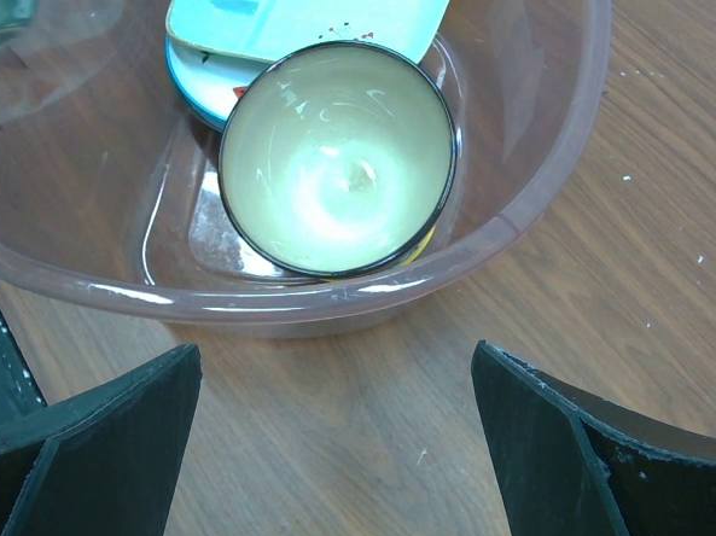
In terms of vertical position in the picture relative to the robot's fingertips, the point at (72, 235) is further up.
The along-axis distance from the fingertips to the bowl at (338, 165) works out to 17.9 cm.
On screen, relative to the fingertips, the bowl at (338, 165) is higher.
